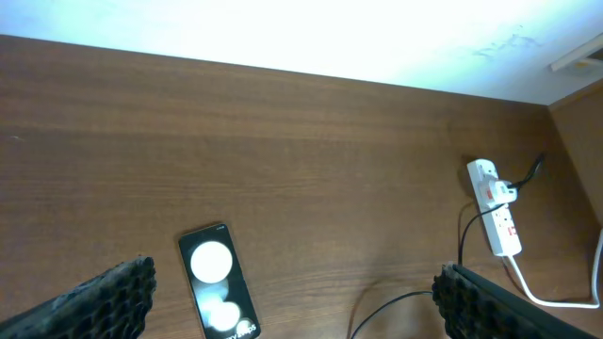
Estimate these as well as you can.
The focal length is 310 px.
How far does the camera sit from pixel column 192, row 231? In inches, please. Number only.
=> 17.4
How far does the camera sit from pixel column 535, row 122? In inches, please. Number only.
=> 34.3
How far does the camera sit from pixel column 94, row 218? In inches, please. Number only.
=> 15.9
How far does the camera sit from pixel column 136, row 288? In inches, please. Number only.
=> 3.4
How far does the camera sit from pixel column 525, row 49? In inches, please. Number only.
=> 25.4
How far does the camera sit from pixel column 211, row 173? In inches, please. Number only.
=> 19.0
